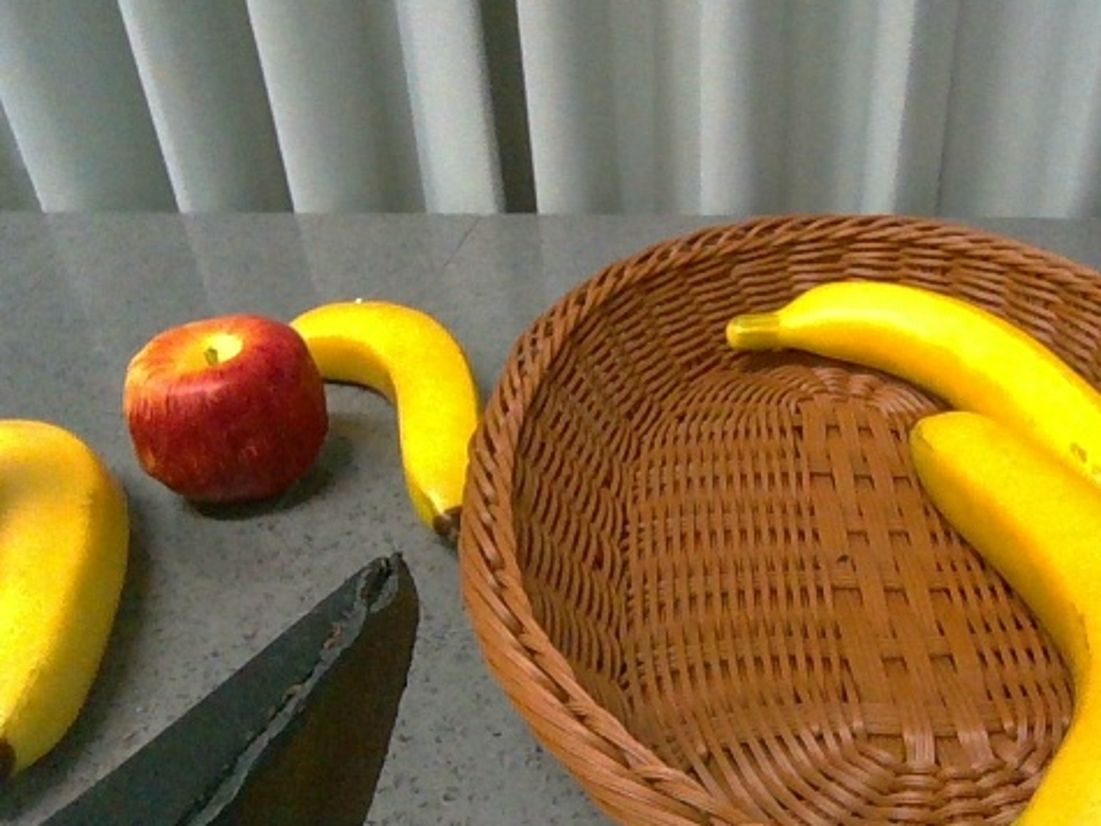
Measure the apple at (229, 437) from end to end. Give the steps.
Actual size ≈ 7.1 cm
Endpoints: (210, 321), (240, 501)
Size in the image = sqrt((240 - 210)^2 + (501 - 321)^2) = 182 px
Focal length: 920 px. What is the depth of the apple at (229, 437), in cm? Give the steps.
Distance from the camera = focal length * actual size / size in the image = 920 * 7.1 / 182 = 35.9 cm
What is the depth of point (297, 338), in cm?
37.1
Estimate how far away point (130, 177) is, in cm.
65.4
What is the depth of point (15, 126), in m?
0.616
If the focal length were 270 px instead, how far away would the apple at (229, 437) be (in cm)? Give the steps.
Distance from the camera = focal length * actual size / size in the image = 270 * 7.1 / 182 = 10.5 cm
